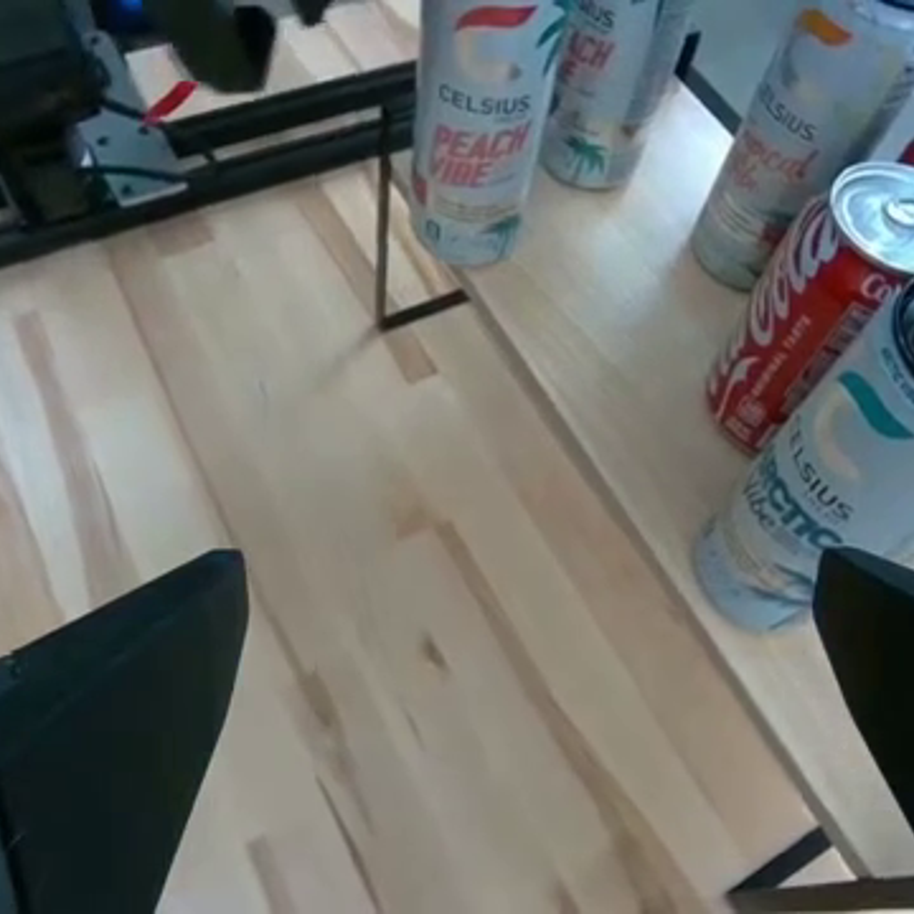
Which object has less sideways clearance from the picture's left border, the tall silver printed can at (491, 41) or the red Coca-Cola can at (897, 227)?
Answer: The tall silver printed can.
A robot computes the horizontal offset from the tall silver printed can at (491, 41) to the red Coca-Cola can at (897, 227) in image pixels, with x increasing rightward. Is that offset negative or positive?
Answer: Positive.
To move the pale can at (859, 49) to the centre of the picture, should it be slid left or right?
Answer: Left.
